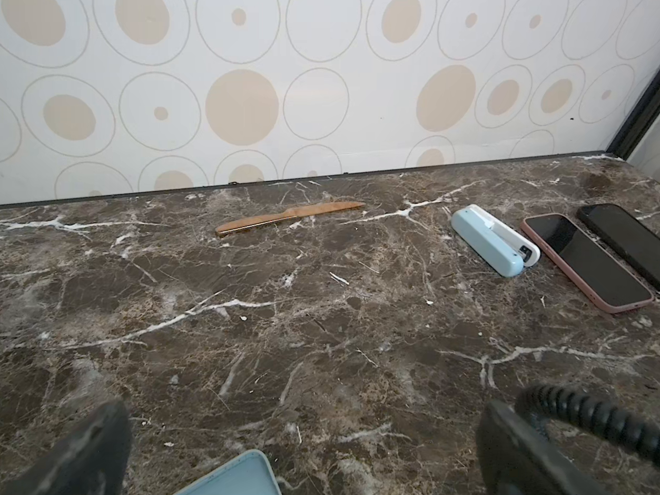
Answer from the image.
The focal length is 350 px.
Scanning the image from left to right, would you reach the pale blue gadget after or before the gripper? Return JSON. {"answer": "after"}
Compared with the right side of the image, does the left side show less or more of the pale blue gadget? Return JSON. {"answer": "less"}
